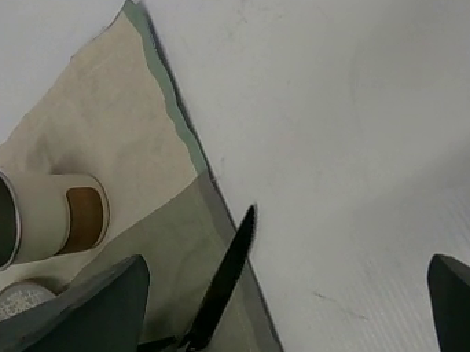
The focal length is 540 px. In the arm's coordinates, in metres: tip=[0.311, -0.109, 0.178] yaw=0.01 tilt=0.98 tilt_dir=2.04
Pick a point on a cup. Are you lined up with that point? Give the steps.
Cup: pixel (25, 216)
Where the gripper would land if lowered vertically: (461, 229)
Error right in the image ≈ -0.286 m
Error up in the image ≈ 0.002 m
Image right, in the arm's axes = (cos(yaw), sin(yaw)) = (cos(0.01), sin(0.01)) = (1.000, 0.010)
Image up, in the arm's axes = (-sin(yaw), cos(yaw)) = (-0.010, 1.000)
Move = error right * image right + error up * image up = -0.286 * (1.000, 0.010) + 0.002 * (-0.010, 1.000) = (-0.286, -0.001) m
New position = tip + move = (0.311, -0.109) + (-0.286, -0.001) = (0.025, -0.110) m
Length of the move = sqrt((-0.286)^2 + (-0.001)^2) = 0.286 m
Lined up (within 0.02 m)? 0.286 >= 0.02, so no
